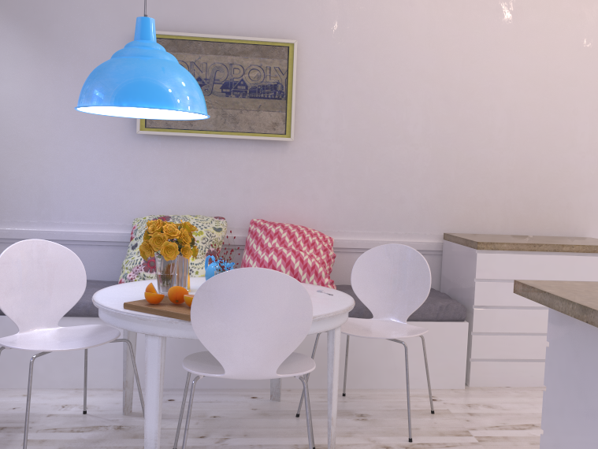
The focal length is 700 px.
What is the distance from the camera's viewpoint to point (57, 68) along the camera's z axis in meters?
4.34

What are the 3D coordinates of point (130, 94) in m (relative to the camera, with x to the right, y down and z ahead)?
(-0.66, -0.51, 2.79)

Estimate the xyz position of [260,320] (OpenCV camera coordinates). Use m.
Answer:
(-0.14, 0.34, 2.46)

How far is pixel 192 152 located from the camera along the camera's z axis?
4450 millimetres

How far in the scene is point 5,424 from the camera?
318cm

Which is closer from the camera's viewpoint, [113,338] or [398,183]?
[113,338]

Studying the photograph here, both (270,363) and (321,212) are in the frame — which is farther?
(321,212)

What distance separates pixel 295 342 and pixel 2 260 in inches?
53.0

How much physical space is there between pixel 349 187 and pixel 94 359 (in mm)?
1891

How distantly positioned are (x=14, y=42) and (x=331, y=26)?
76.4 inches

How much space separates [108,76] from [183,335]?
1.09 metres

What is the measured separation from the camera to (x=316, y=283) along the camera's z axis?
407 centimetres

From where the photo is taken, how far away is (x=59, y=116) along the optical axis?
436 cm

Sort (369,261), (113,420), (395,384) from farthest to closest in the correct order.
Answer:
(395,384), (369,261), (113,420)

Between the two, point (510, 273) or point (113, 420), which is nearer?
point (113, 420)

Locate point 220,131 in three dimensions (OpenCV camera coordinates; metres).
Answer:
(-0.49, -0.58, 4.40)

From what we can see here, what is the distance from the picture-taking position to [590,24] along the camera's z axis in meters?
4.64

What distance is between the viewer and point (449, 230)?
183 inches

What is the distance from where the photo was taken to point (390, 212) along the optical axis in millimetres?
4597

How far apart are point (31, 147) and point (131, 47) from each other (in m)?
1.72

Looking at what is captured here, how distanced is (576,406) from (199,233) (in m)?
2.54

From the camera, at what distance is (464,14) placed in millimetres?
4551

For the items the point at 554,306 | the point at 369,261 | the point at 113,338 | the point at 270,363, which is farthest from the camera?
the point at 369,261
